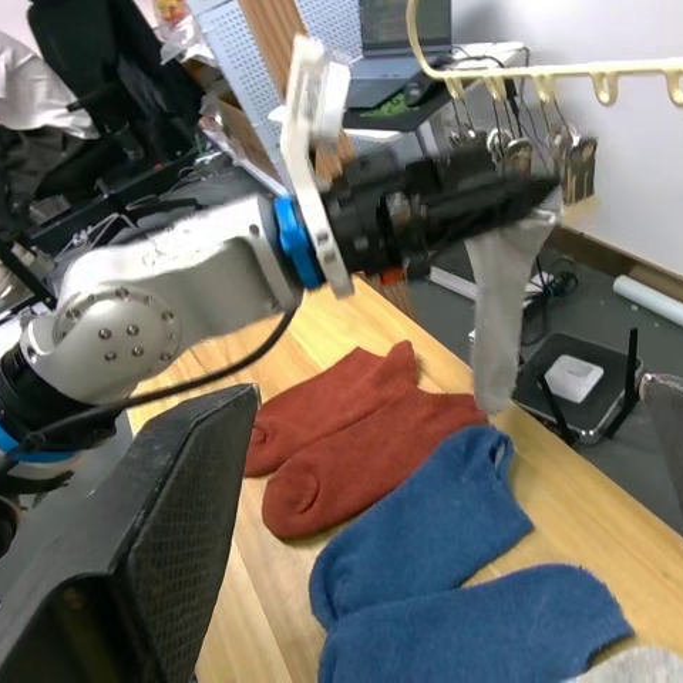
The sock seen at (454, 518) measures 0.08 meters across.
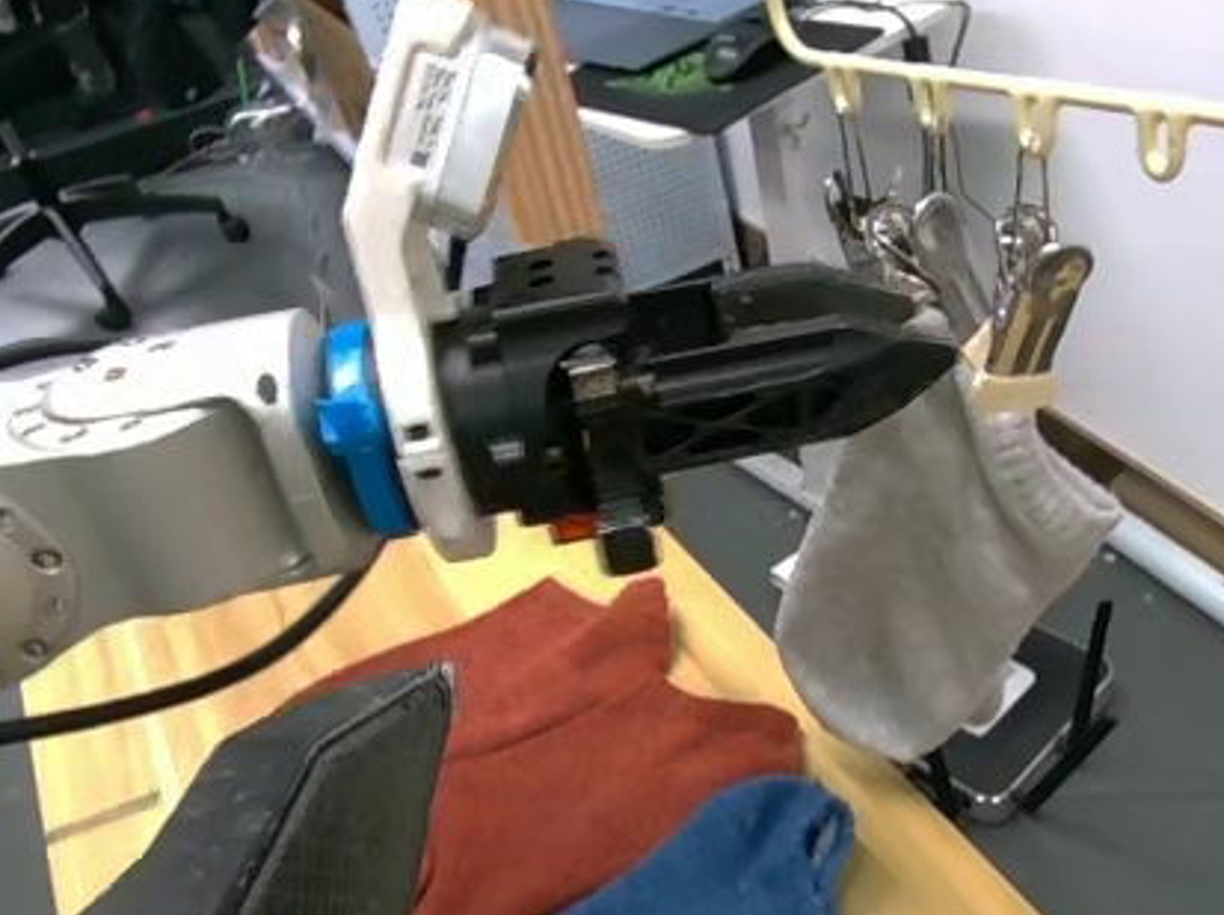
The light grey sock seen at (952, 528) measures 0.07 meters across.
